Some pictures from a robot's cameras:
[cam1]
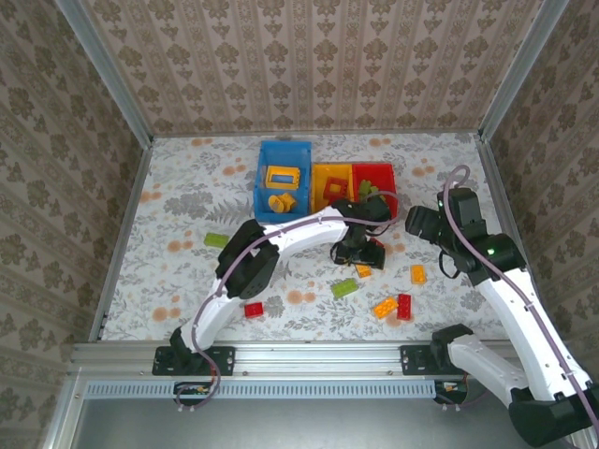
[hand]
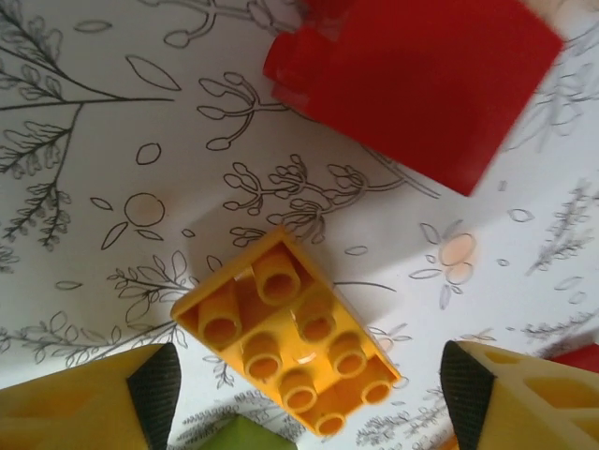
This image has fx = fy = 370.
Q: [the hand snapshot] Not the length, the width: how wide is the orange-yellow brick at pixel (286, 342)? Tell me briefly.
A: The orange-yellow brick at pixel (286, 342): about 29 mm.
